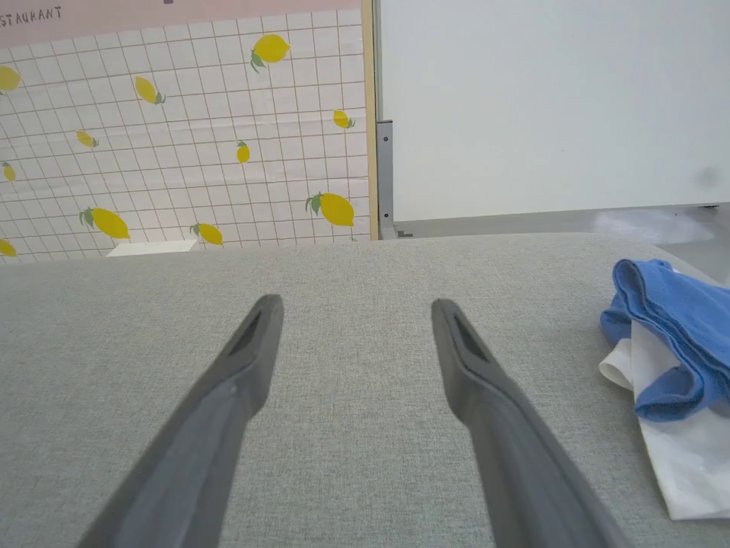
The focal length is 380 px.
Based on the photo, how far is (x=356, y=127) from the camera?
33.03 inches

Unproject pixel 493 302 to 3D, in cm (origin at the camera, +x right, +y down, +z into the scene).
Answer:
(11.0, 2.5, 32.9)

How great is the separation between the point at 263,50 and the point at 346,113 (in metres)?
0.209

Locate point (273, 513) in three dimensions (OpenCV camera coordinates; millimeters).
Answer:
(-46, 121, 185)

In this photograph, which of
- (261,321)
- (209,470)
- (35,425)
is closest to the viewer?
(209,470)

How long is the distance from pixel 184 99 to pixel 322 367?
77.2cm

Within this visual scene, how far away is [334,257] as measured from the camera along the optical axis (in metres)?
0.413

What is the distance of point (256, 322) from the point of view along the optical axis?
93 millimetres

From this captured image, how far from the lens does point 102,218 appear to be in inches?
36.09

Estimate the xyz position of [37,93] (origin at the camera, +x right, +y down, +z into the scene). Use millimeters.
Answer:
(-714, -396, 749)

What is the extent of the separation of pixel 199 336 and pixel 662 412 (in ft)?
1.008

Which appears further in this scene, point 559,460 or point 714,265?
point 714,265

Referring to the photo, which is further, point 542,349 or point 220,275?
point 220,275

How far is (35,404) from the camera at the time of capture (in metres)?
0.239

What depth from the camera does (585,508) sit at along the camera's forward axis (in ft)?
0.184

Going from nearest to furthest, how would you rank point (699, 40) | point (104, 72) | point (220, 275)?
point (220, 275), point (104, 72), point (699, 40)

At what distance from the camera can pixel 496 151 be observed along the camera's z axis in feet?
3.410

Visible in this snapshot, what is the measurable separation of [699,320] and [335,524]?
23.2 centimetres

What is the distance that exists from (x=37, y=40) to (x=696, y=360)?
1112 millimetres

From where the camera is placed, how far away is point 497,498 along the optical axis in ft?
0.218

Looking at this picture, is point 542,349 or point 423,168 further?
point 423,168

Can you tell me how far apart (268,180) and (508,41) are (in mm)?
658

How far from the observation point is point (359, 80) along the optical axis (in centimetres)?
79.0
